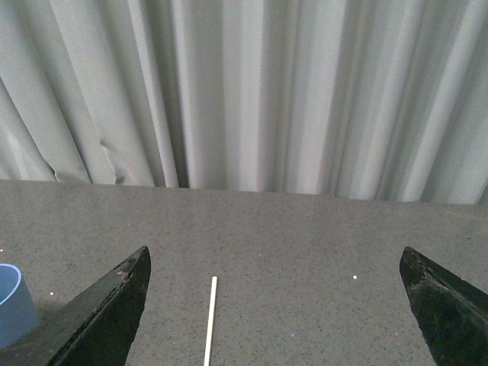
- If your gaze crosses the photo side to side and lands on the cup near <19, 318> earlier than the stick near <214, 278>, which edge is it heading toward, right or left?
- right
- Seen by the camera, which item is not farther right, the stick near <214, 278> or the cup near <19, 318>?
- the cup
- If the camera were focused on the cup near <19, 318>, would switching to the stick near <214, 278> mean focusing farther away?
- yes
